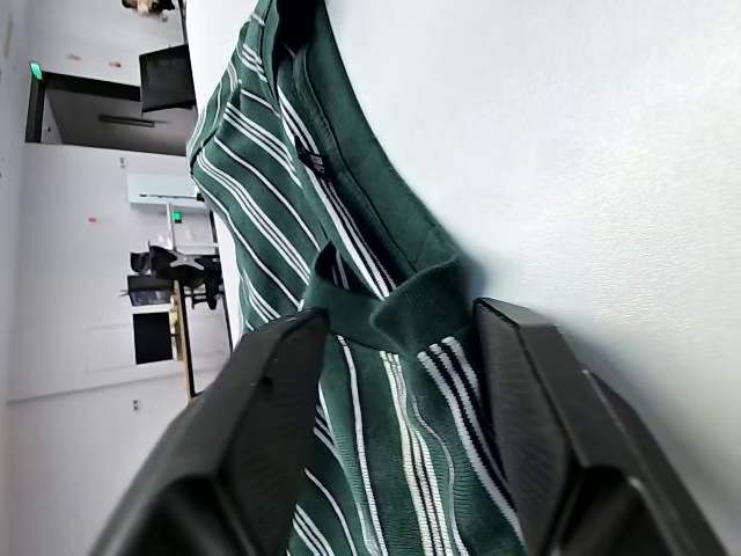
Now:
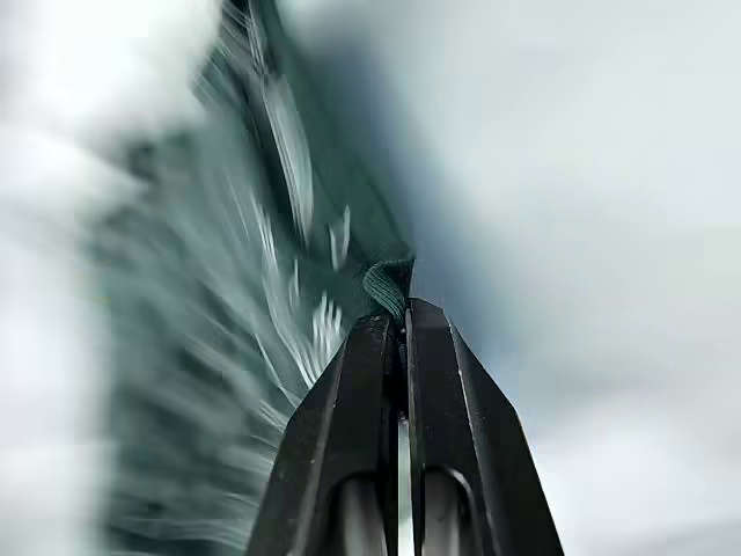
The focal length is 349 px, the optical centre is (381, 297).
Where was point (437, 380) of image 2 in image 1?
on the gripper
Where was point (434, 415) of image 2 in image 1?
on the gripper
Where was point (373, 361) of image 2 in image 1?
on the gripper
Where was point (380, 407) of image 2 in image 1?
on the gripper
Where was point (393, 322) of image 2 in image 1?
on the gripper
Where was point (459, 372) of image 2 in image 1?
on the gripper
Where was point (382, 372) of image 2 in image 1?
on the gripper
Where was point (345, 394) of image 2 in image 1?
on the gripper
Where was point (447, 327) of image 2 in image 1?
on the gripper
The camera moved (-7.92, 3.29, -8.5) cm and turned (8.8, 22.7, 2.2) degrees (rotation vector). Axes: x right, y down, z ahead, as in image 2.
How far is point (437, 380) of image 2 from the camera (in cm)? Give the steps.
In image 1: it moves with the camera, so can't triangulate
Estimated depth ≈ 6.4 cm
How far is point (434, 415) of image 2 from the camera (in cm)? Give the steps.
In image 1: it moves with the camera, so can't triangulate
Estimated depth ≈ 5.9 cm
